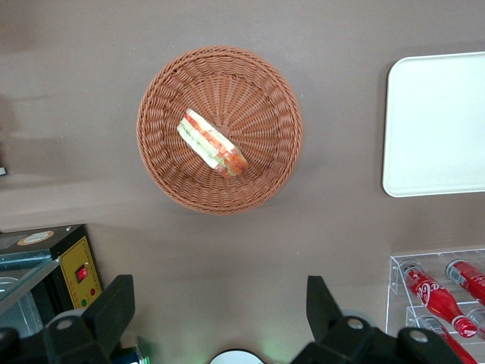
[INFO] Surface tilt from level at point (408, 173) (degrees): 0
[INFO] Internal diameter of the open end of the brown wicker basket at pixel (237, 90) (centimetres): 27.4
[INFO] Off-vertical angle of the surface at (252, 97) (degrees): 89
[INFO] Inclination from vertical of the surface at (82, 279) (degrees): 0
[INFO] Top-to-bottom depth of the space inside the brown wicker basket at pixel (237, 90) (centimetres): 4.6
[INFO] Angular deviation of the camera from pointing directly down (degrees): 15
